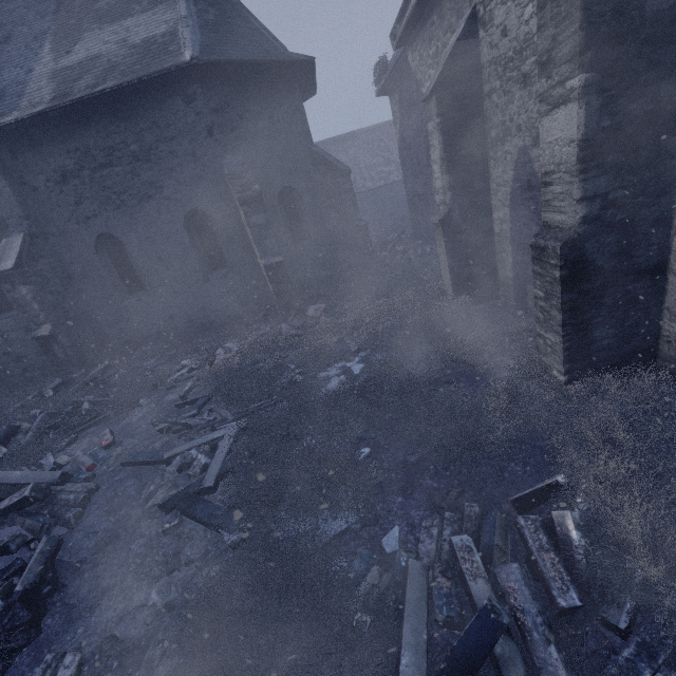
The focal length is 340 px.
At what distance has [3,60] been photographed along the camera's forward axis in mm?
9672

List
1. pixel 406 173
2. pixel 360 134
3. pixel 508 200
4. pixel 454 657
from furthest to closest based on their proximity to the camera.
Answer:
pixel 360 134 > pixel 406 173 > pixel 508 200 > pixel 454 657

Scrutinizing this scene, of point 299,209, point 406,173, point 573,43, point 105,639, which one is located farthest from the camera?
point 406,173

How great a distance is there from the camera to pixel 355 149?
37188 millimetres

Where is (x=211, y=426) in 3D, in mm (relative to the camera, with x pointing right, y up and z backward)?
(-2373, -1658, -6355)

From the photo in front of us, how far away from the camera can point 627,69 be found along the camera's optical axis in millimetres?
3164

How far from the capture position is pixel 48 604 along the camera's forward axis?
4.04m

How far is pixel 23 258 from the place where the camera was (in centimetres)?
930

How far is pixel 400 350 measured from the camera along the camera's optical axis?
714cm

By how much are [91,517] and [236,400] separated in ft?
9.38

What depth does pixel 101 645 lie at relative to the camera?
3398mm

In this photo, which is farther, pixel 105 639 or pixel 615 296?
pixel 615 296

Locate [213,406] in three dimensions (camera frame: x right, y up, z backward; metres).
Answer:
(-2.59, -1.42, -7.06)

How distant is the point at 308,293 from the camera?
39.8 feet

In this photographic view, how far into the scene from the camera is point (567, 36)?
316cm

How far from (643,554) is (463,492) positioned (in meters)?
1.57

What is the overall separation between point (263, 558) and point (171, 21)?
12.8 metres

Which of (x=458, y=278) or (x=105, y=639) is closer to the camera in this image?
(x=105, y=639)

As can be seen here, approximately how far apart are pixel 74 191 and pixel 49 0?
20.1 feet

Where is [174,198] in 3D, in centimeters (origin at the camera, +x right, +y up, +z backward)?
(-481, 412, -996)

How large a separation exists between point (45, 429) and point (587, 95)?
435 inches

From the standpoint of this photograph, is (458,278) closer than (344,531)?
No

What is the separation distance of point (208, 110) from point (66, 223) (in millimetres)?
5438
